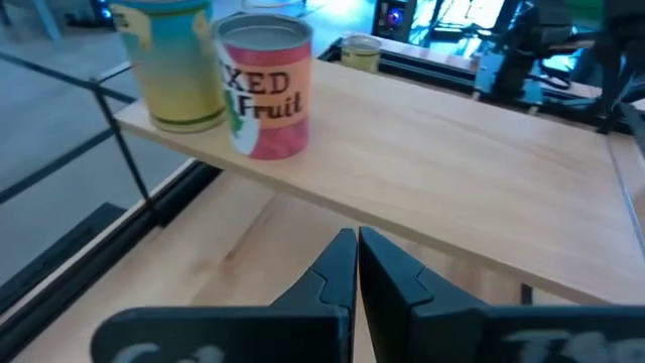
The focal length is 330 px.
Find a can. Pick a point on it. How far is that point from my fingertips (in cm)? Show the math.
Where the fingertips would meet: pixel (356, 241), depth ≈ 11.0 cm
Can: pixel (263, 40), depth ≈ 20.8 cm
Forward = object depth - fingertip depth = 20.8 - 11.0 = 9.8 cm
Right of the fingertips ≈ -5.0 cm
Down from the fingertips ≈ -11.1 cm
Distance = √(forward² + right² + down²) = √(9.8² + (-5.0)² + (-11.1)²) = 15.6 cm
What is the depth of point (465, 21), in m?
2.750
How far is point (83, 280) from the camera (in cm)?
31.1
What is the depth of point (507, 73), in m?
0.611
